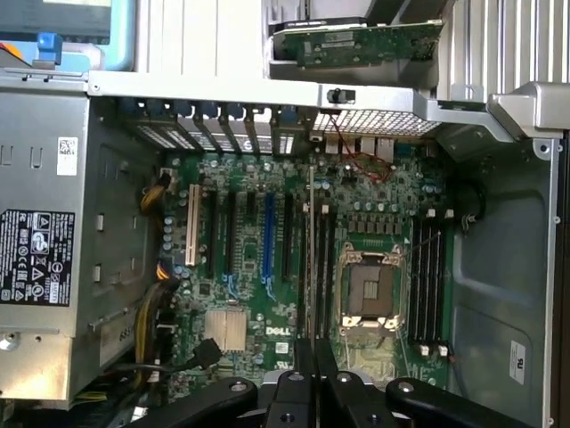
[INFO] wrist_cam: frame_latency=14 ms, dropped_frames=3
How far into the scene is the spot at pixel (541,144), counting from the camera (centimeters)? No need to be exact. About 24 cm.
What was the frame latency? The frame latency was 14 ms.
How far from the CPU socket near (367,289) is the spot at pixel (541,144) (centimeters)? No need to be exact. About 21 cm.
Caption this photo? A black gripper reaches over the green motherboard of an open desktop computer.
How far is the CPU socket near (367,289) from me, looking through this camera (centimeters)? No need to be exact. About 39 cm.
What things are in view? Open computer case, motherboard, power supply, cables, circuit card, black gripper
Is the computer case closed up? No, the case is open and its insides are showing.
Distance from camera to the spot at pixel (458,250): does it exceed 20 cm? Yes.
